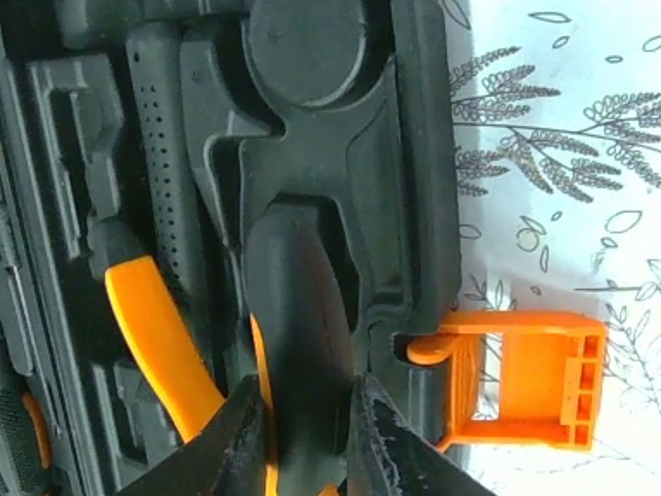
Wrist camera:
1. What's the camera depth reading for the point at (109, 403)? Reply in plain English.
The depth is 24.8 centimeters.
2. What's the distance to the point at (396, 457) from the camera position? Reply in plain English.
I'd estimate 9.2 centimeters.
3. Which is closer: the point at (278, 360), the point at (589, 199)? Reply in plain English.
The point at (278, 360), it seems.
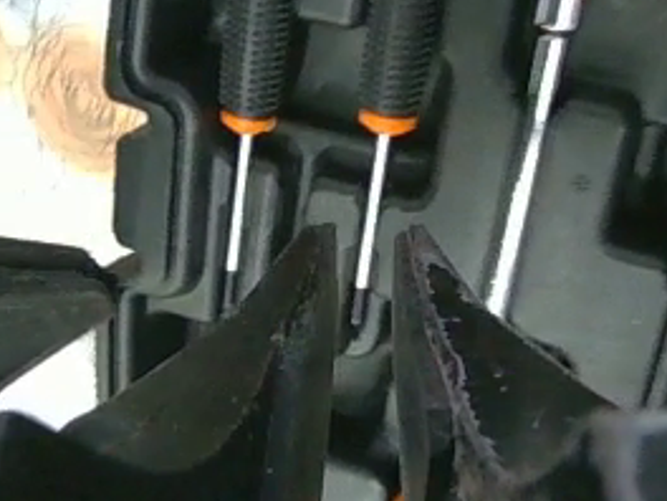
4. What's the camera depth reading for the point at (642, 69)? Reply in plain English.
The depth is 17.4 centimeters.
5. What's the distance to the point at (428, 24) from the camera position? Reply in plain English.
I'd estimate 18.0 centimeters.
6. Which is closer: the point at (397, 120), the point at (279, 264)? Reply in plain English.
The point at (279, 264), it seems.
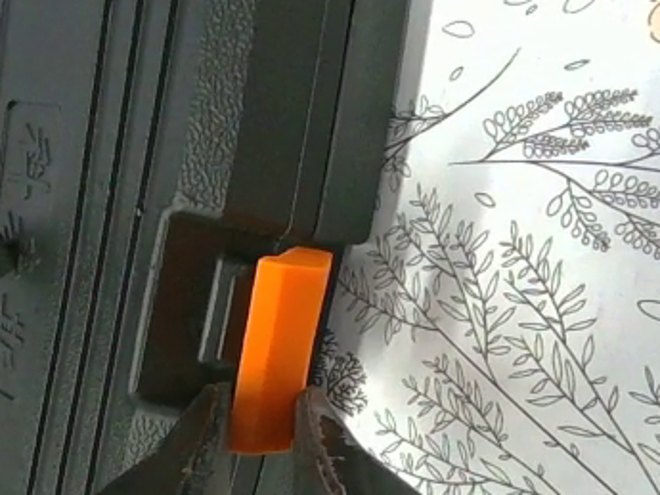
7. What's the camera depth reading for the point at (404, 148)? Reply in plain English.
The depth is 20.3 centimeters.
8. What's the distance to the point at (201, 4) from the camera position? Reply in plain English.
I'd estimate 15.5 centimeters.
